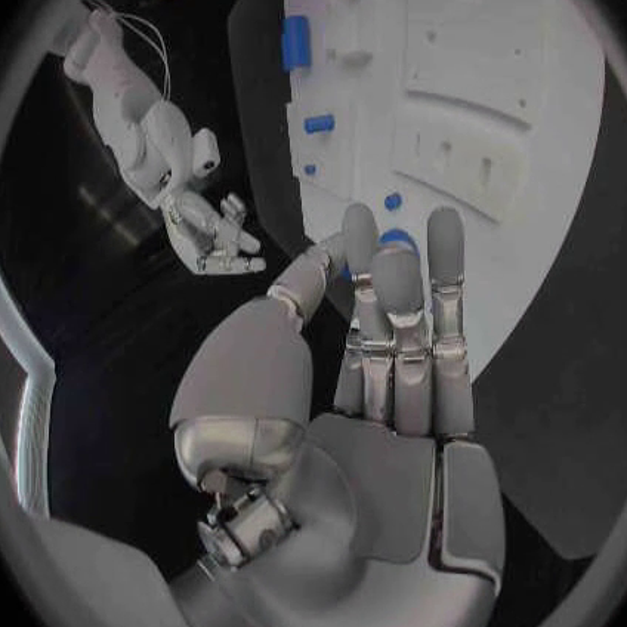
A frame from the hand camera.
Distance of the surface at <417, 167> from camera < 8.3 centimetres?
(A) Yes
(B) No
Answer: B
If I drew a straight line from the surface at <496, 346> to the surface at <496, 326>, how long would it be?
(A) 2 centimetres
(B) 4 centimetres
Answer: A
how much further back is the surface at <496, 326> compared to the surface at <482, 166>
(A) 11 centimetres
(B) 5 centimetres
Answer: B
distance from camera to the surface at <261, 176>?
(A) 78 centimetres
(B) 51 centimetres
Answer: B
